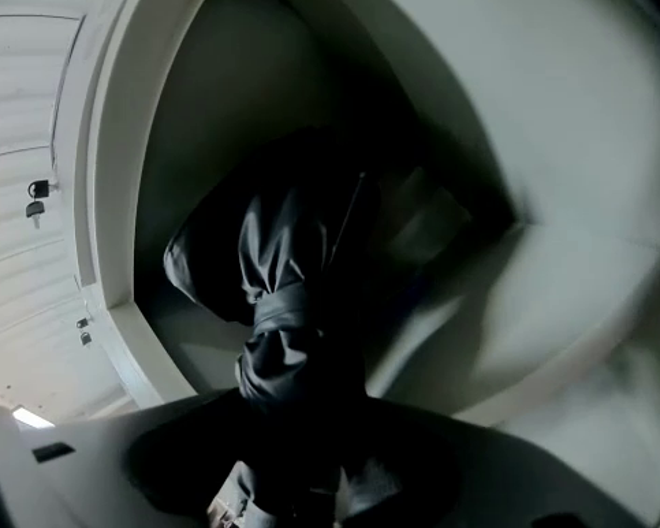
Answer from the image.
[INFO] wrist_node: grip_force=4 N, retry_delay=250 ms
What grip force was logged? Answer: The logged grip force was 4 N.
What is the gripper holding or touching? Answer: Seemingly a shiny black fabric bundle
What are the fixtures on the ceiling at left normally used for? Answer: They look like spotlights, which are normally used to light a room.
If I'm looking through this camera, how far away is the point at 275,318 in cm? Answer: Around 8.9 centimeters.
Of the point at 230,160 and the black folded fabric umbrella at 279,289, which sits deeper in the scene? Answer: The point at 230,160.
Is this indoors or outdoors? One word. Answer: Indoors
